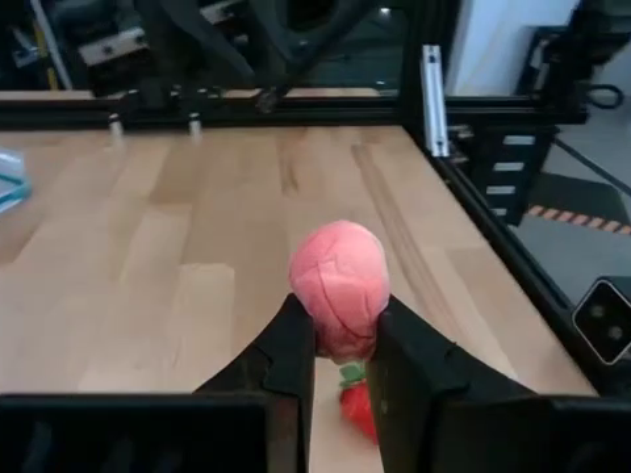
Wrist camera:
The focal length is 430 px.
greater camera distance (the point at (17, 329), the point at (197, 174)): point at (197, 174)
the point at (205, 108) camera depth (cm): 60.5
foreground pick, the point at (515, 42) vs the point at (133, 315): point at (133, 315)
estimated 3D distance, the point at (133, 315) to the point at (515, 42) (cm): 358.2
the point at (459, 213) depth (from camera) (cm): 44.9
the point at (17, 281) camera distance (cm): 33.1
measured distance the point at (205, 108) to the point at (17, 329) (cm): 40.4
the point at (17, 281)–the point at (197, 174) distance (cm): 22.0
